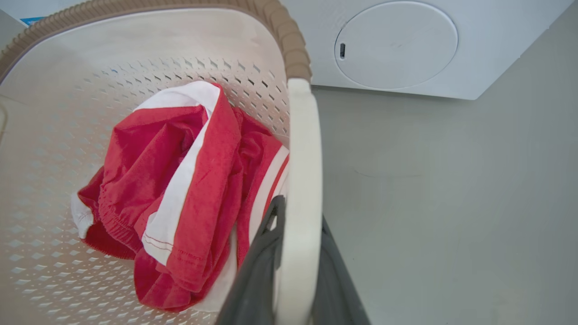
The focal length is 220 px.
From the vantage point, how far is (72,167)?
0.225 m

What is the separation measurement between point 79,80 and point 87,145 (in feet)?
0.243

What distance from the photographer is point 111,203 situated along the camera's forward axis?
0.185 metres

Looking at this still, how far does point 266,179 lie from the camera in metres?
0.182

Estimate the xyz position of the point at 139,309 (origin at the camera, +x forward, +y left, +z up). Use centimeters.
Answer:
(18.5, 12.9, -12.7)

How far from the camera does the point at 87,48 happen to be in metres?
0.168

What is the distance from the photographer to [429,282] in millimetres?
182

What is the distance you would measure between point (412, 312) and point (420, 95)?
0.193m

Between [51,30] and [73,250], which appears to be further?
[73,250]

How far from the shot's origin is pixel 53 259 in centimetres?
19.9

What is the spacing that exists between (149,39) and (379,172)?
21.6 cm

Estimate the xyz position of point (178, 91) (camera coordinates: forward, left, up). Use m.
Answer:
(0.181, 0.091, 0.058)

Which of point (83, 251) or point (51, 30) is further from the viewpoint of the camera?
point (83, 251)

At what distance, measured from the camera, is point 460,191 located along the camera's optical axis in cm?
18.5

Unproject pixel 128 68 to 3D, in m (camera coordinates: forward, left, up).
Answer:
(0.184, 0.137, 0.081)

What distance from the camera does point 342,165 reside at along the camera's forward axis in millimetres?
221

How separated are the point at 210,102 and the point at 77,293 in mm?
207

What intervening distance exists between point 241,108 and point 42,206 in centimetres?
21.9

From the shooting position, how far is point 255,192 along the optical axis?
0.588ft

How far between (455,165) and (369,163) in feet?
0.235
